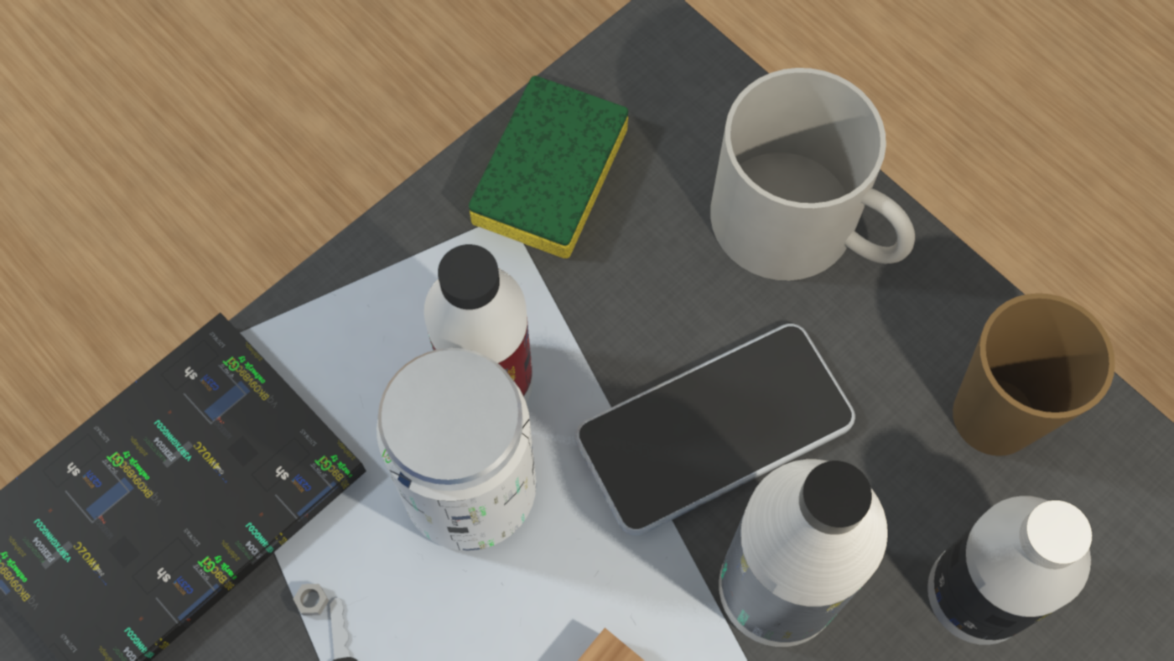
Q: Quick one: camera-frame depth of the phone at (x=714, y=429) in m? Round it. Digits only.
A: 0.80
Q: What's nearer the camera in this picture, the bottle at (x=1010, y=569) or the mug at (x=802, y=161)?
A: bottle
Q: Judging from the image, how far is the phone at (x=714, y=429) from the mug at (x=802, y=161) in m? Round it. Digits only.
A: 0.19
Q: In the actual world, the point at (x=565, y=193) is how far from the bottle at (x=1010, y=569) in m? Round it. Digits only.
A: 0.34
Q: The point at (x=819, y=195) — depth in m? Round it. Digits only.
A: 0.87
